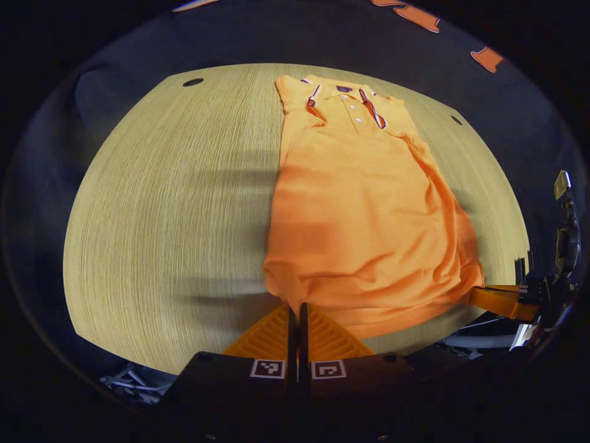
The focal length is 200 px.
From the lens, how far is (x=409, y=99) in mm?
417

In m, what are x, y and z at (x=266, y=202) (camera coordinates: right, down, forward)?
(-0.031, -0.024, 0.212)

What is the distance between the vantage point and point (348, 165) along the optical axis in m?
0.240

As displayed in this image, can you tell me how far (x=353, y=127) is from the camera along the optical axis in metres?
0.283

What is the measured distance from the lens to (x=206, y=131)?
0.251 metres

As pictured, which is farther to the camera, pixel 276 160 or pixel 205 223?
pixel 276 160

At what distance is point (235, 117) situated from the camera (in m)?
0.272

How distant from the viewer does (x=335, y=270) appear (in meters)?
0.174

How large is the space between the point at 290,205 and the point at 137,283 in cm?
19.8

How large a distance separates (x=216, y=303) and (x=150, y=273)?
0.270 ft

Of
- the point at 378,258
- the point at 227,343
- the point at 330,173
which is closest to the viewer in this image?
the point at 227,343

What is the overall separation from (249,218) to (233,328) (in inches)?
5.02

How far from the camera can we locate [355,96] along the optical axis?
0.342 m

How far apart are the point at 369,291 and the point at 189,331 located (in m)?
0.183

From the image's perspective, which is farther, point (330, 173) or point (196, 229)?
point (330, 173)

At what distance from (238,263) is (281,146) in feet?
0.577

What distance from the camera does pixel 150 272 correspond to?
16.1cm

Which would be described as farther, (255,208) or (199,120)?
(199,120)

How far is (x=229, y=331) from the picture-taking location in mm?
150

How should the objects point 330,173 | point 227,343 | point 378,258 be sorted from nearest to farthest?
point 227,343
point 378,258
point 330,173

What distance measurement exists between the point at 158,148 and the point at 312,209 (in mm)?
258

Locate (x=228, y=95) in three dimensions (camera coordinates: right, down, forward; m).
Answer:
(-0.135, -0.290, 0.305)

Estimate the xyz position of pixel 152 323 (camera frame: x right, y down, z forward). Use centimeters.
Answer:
(-15.0, 12.0, 13.8)
